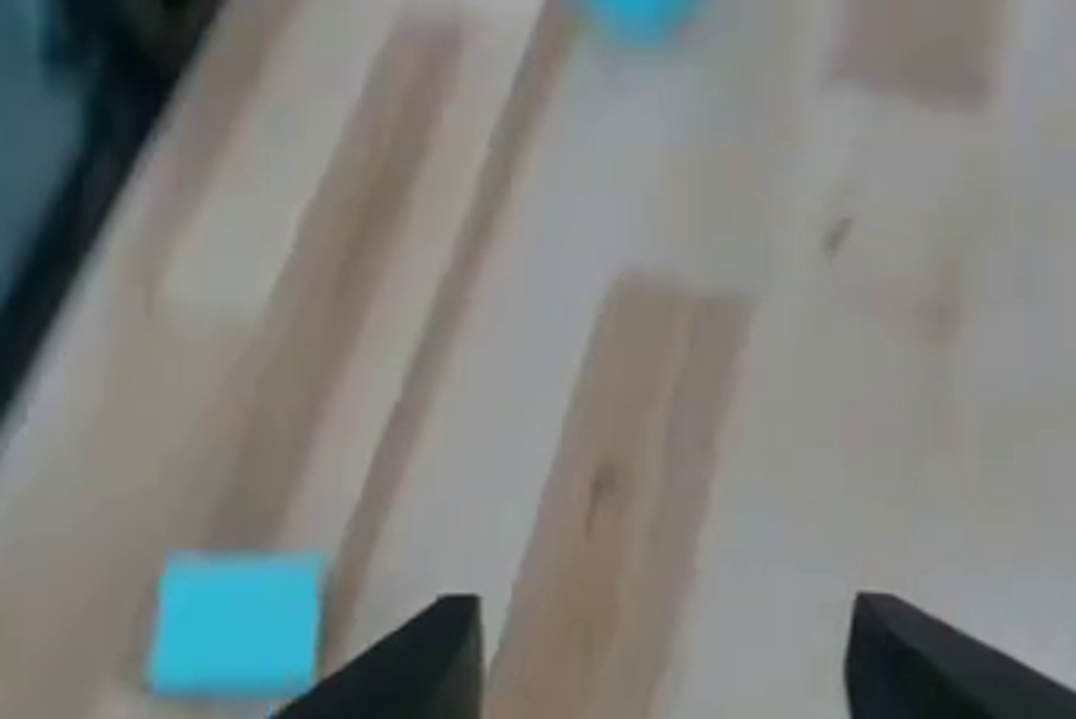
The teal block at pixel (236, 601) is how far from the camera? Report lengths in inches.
9.9 in
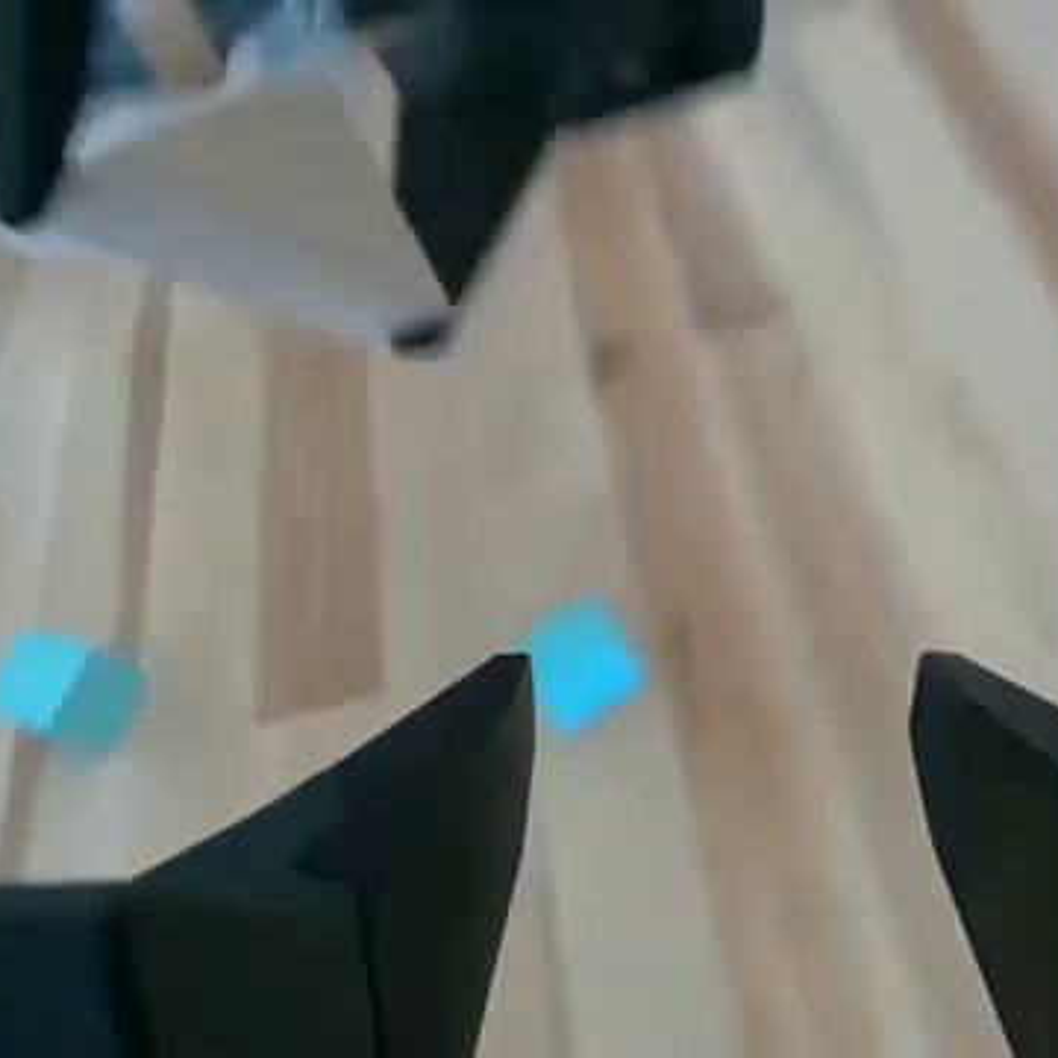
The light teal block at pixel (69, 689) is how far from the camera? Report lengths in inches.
11.9 in
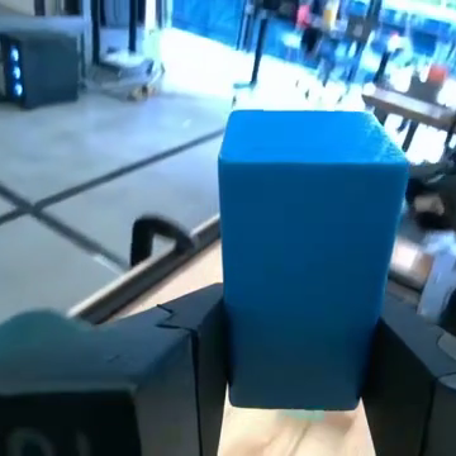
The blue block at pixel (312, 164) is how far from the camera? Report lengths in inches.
2.6 in
